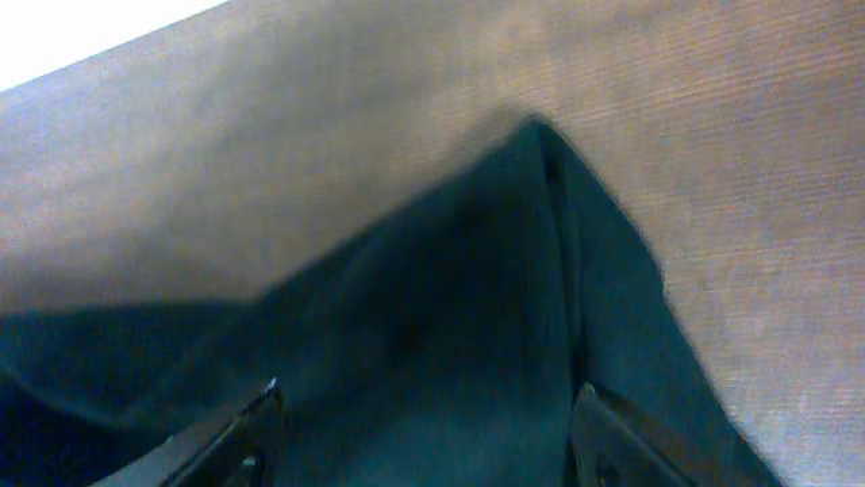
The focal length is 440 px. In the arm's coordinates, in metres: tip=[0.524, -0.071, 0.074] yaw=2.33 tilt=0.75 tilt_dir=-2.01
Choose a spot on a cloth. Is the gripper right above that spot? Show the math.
Cloth: pixel (434, 338)
Where the gripper would land: (496, 384)
Error right in the picture ≈ -0.026 m
Error up in the picture ≈ 0.018 m
Picture right, in the arm's axes = (cos(yaw), sin(yaw)) = (cos(2.33), sin(2.33)) = (-0.688, 0.725)
Picture up, in the arm's axes = (-sin(yaw), cos(yaw)) = (-0.725, -0.688)
Move = error right × picture right + error up × picture up = -0.026 × (-0.688, 0.725) + 0.018 × (-0.725, -0.688) = (0.005, -0.031) m
Target = tip + move = (0.524, -0.071) + (0.005, -0.031) = (0.529, -0.102) m
Length of the move = √(0.005² + (-0.031)²) = 0.031 m
Lined up (within 0.02 m)? 0.031 ≥ 0.02, so no
